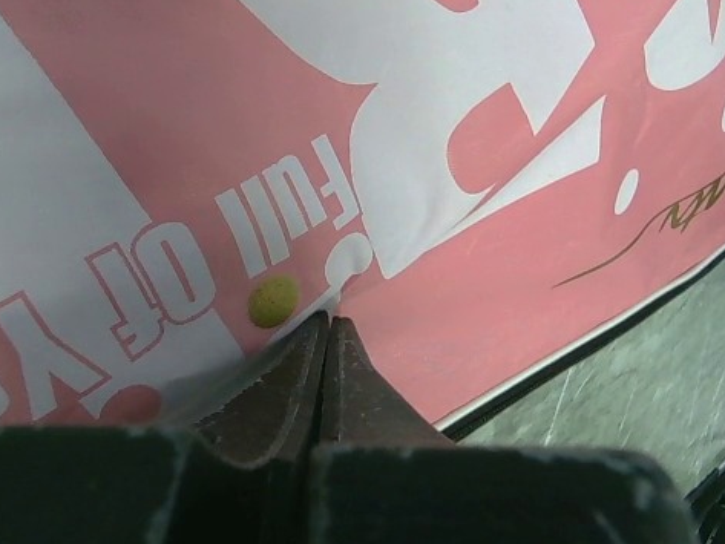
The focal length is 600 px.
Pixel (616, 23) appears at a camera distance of 16.7 cm.
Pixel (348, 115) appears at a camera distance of 12.8 cm.
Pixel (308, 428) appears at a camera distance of 8.3 cm.
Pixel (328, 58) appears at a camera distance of 12.0 cm.
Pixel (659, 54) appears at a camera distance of 18.5 cm.
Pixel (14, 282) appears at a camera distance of 10.1 cm.
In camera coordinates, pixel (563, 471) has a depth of 3.3 cm.
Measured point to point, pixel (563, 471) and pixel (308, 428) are 5.4 cm apart.
